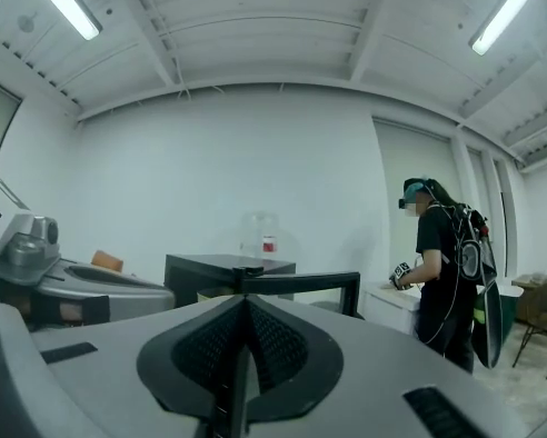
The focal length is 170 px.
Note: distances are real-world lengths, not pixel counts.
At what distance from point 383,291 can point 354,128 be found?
59.20 inches

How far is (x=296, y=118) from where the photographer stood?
152.2 centimetres

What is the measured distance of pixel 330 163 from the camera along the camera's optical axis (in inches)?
57.49

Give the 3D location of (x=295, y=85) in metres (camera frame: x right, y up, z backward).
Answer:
(0.285, 1.504, -1.599)

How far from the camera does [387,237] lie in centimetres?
138.6

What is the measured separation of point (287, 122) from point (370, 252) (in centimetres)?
141.0

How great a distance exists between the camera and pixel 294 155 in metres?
1.457

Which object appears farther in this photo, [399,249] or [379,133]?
[379,133]

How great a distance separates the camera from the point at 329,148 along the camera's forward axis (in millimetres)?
1485

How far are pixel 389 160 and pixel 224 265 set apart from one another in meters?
1.974

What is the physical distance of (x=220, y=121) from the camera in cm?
148.5

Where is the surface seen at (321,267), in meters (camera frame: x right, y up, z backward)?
(0.390, -0.386, -1.324)

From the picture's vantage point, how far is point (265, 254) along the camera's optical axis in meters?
1.029

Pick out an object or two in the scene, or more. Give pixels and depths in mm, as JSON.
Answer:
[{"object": "white tabletop", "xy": [393, 297], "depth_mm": 958}]

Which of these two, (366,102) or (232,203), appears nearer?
(232,203)

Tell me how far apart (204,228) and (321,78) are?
6.233 ft

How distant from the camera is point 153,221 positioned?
131.7 cm

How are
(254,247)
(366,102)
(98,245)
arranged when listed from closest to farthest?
(254,247)
(98,245)
(366,102)
